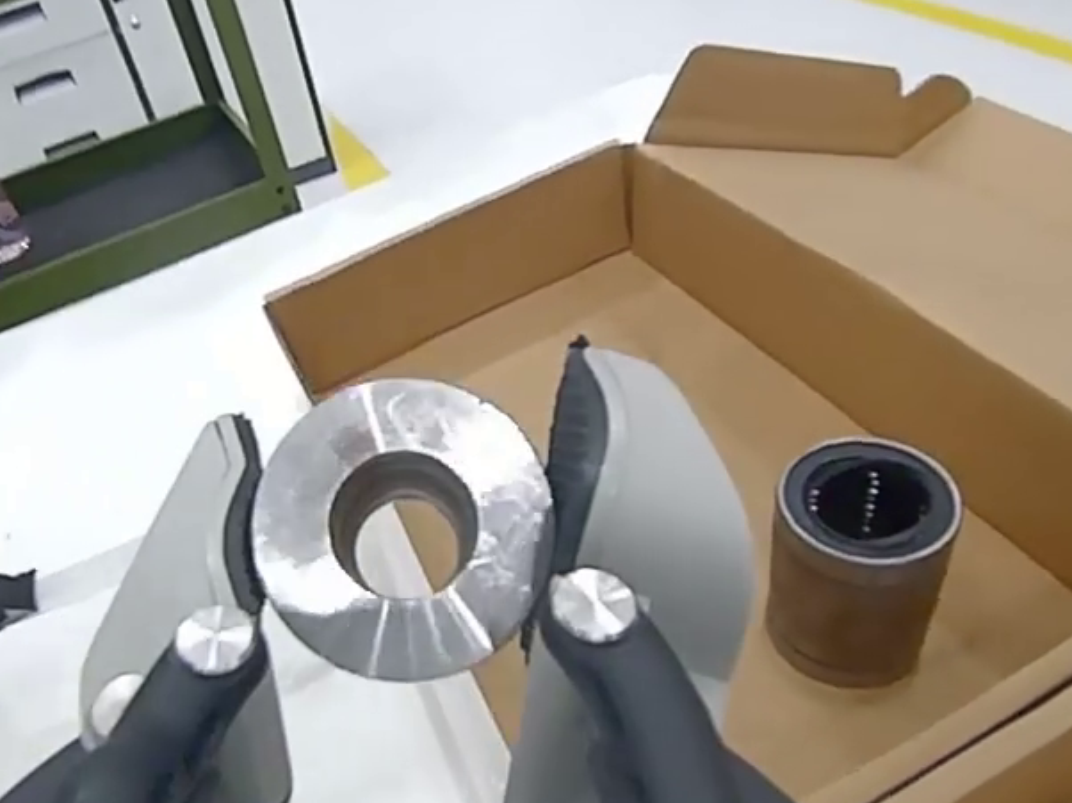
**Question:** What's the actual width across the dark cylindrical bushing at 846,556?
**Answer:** Maybe 5 cm.

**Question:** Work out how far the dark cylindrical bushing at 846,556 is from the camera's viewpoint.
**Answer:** It's 24 cm away.

